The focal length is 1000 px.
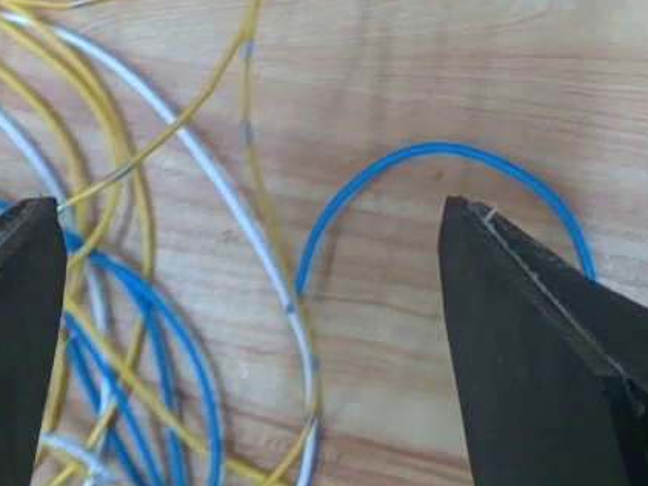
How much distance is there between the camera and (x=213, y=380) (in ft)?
0.712

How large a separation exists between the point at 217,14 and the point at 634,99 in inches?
3.48

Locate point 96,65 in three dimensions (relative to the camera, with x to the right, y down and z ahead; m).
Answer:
(-0.051, -0.040, 0.216)

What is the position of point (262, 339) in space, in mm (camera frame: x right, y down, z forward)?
(-13, 20, 216)

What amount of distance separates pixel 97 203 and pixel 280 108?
46mm

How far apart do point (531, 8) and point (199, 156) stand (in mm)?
76

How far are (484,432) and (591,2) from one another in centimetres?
10.9

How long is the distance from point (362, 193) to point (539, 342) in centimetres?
11.3

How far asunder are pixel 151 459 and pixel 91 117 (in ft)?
0.248

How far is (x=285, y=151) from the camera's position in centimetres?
21.3

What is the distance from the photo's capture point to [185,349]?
21.6 centimetres

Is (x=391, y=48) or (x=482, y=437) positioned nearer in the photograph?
(x=482, y=437)

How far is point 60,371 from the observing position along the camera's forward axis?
219 millimetres

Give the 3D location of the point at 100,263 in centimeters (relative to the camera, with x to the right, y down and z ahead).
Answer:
(-4.9, 0.4, 21.6)

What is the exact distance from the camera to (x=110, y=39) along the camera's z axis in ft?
0.708

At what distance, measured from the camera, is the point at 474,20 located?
0.205m

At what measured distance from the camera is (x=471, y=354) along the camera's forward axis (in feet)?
0.434

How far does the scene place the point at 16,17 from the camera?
0.218 m

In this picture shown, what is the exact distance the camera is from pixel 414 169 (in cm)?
20.9

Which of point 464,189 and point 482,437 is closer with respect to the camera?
point 482,437
